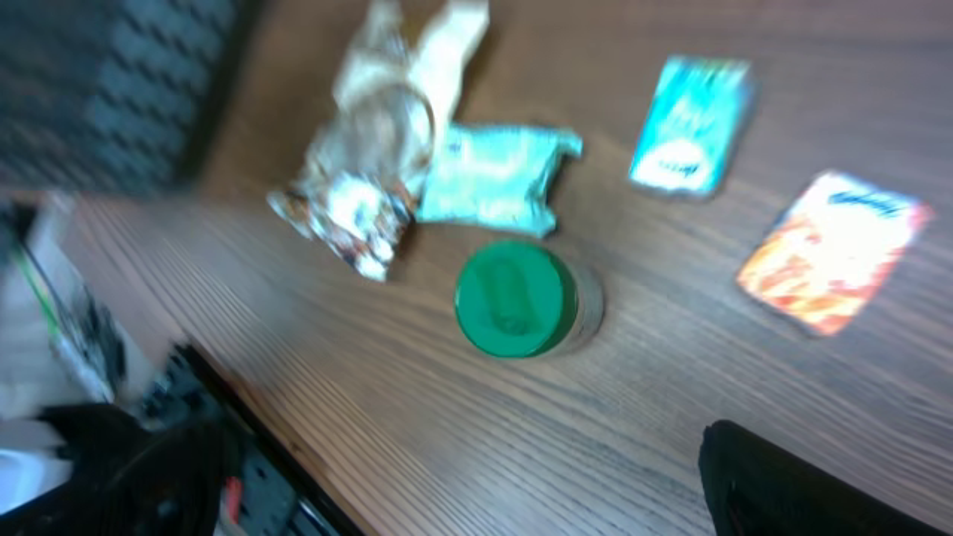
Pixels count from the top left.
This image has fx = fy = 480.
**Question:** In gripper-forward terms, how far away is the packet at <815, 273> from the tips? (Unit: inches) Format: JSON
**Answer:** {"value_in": 5.9}

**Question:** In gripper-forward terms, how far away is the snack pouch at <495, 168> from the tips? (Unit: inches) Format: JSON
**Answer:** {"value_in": 10.7}

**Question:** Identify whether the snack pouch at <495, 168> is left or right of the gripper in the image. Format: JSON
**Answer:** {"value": "right"}

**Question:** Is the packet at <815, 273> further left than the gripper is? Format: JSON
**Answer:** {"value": false}

